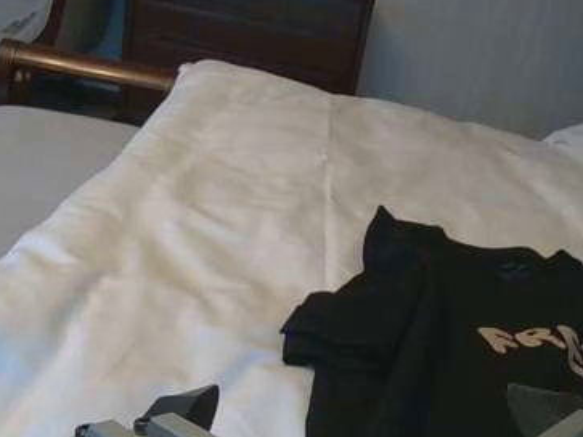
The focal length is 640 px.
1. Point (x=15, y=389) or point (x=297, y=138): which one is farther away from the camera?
point (x=297, y=138)
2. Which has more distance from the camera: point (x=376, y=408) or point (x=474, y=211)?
point (x=474, y=211)
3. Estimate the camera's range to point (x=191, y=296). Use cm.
53.0cm
